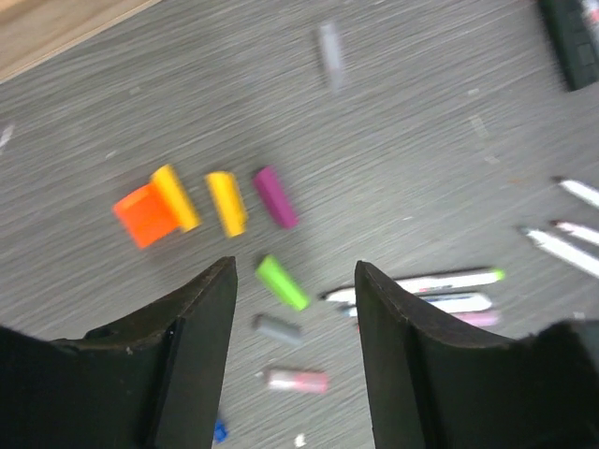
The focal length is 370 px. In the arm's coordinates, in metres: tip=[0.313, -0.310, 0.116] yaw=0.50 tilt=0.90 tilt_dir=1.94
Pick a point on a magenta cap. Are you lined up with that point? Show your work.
Magenta cap: pixel (267, 184)
Going straight down, the gripper lands at: (271, 252)
Gap right in the image: about -0.004 m
Gap up in the image: about 0.044 m
Image right, in the arm's axes = (cos(yaw), sin(yaw)) = (cos(0.50), sin(0.50)) = (0.878, 0.479)
Image up, in the arm's axes = (-sin(yaw), cos(yaw)) = (-0.479, 0.878)
Move = gap right * image right + gap up * image up = -0.004 * (0.878, 0.479) + 0.044 * (-0.479, 0.878) = (-0.025, 0.037) m
Target = tip + move = (0.313, -0.310) + (-0.025, 0.037) = (0.288, -0.273) m
Distance to move = sqrt((-0.025)^2 + 0.037^2) = 0.045 m
Lined up (within 0.02 m)? 0.045 >= 0.02, so no
